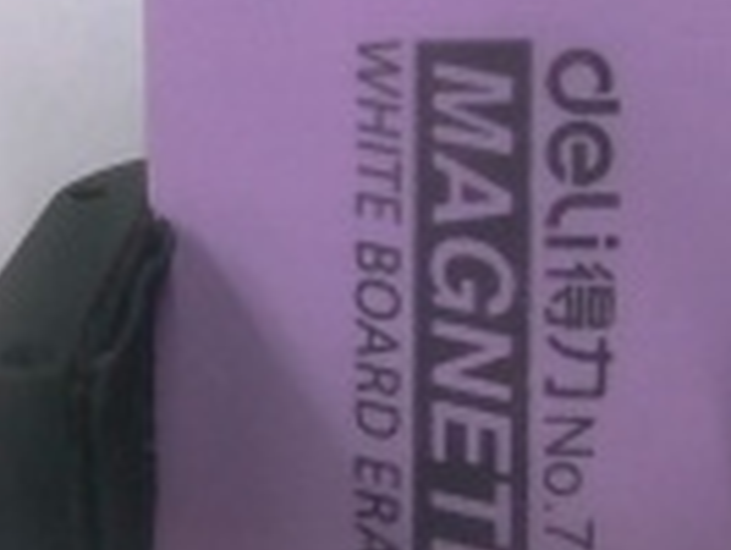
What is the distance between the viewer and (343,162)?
8.8 centimetres

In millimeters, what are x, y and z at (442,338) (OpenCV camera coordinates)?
(6, 4, 88)

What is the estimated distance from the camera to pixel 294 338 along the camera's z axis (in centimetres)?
9.0

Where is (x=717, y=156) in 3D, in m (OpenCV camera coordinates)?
(0.025, -0.008, 0.084)

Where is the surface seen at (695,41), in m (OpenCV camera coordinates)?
(0.023, -0.017, 0.084)

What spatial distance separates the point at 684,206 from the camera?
0.09 metres

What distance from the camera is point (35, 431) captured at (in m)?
0.07

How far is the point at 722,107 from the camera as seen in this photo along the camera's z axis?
8.4 cm

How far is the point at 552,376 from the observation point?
87 millimetres

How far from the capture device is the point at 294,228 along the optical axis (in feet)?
0.29

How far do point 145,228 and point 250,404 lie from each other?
0.050 ft

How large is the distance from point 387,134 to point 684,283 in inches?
0.94

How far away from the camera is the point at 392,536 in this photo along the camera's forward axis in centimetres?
9.0

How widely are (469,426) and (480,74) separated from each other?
0.084 ft

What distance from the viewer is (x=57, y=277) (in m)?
0.08

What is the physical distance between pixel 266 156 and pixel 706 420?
3.7 cm

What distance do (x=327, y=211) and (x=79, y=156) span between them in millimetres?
110
